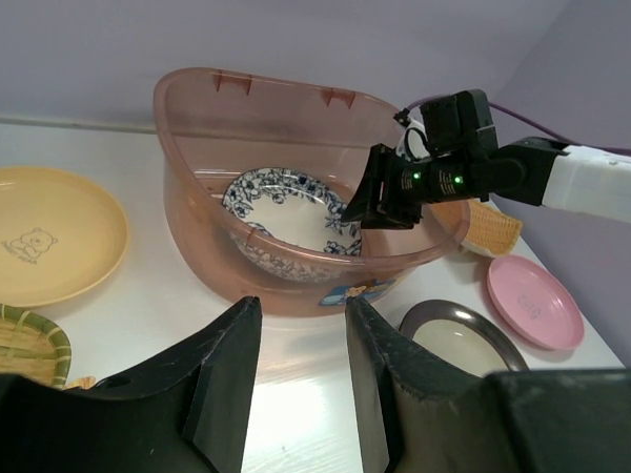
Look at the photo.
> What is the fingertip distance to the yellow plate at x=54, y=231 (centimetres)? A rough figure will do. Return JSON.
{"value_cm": 44}
